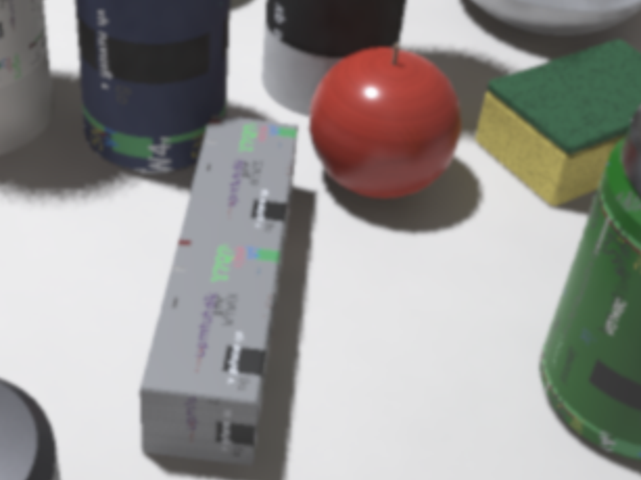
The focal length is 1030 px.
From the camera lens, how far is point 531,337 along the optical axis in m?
0.46

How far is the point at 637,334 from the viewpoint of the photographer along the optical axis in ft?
1.21

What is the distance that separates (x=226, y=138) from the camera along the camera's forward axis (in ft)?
1.57

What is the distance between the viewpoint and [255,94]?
0.57 meters

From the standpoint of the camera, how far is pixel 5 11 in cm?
46.8

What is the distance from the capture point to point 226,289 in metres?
0.41

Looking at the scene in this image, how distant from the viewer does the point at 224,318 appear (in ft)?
1.30
